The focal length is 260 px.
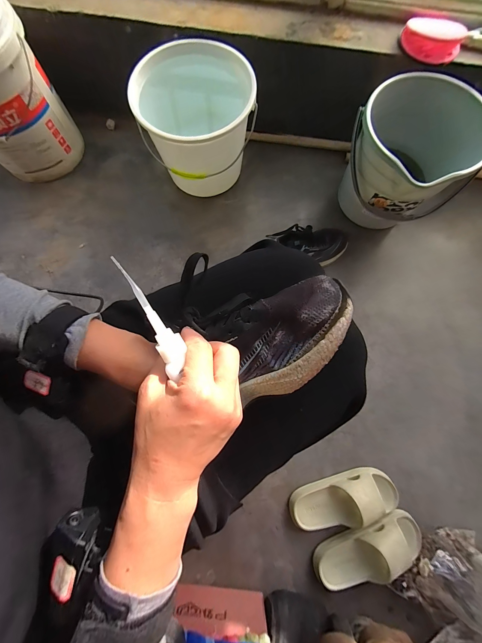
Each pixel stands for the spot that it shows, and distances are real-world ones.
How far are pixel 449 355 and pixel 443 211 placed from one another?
472 mm

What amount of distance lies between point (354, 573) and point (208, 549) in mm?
333

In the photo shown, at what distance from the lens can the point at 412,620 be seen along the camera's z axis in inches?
24.32

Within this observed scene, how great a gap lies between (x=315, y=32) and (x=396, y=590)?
1339 mm

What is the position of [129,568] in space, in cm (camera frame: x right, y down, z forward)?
(-7.4, 16.2, 18.5)

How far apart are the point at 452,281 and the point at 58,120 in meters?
1.241

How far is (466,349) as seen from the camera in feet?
2.362

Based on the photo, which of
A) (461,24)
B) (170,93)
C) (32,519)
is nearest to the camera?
(32,519)

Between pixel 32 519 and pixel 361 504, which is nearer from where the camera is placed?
pixel 32 519

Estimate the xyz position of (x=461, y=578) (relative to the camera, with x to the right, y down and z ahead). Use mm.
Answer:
(438, 504, 553)

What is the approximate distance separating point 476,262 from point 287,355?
88.9cm

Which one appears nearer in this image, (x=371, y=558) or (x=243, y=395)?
(x=243, y=395)

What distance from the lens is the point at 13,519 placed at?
0.698 feet

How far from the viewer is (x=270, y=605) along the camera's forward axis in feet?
1.928

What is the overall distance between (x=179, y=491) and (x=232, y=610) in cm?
60.2

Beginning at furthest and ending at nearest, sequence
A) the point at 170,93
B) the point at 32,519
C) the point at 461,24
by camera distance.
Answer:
the point at 170,93 > the point at 461,24 > the point at 32,519

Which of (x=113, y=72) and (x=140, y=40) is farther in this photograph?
(x=113, y=72)

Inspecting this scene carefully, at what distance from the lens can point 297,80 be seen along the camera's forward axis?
68.9cm

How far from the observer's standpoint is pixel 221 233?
0.790 m

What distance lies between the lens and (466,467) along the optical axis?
67.7cm

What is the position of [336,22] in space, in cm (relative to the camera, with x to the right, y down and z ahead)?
(25.0, -78.5, 62.1)

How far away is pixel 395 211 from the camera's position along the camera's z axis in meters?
0.679

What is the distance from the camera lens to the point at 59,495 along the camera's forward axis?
0.248 meters
